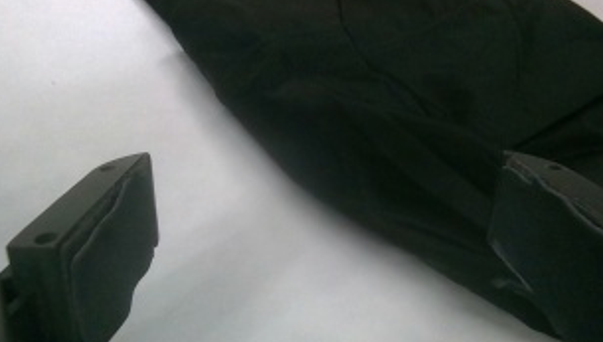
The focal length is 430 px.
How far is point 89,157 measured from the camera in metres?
0.147

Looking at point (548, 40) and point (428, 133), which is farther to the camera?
point (548, 40)

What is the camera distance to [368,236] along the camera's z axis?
15.9 cm

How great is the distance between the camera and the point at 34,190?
0.136 m

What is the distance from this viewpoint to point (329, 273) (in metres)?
0.148

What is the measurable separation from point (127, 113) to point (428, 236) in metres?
0.118

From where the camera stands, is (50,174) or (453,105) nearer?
(50,174)

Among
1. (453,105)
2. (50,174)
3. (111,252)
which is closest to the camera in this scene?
(111,252)

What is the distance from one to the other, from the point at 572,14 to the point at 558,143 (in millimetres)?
73

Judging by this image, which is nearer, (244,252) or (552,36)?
(244,252)

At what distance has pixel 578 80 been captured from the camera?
0.637ft

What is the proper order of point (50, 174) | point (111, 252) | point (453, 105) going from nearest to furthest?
point (111, 252), point (50, 174), point (453, 105)

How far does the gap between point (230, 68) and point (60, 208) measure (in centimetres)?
10.7

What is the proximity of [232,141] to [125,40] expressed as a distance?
66mm

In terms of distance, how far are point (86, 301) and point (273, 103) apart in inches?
4.08

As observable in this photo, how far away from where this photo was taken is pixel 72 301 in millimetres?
63

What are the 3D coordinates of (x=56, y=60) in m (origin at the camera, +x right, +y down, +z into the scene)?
(-0.097, -0.044, 0.163)

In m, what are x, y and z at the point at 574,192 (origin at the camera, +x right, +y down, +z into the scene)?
(0.048, 0.004, 0.078)

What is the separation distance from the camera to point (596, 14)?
11.13 inches

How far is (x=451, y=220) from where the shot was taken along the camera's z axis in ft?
0.481

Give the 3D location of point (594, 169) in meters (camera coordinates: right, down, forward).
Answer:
(0.118, -0.001, 0.179)

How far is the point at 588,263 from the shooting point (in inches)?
2.85
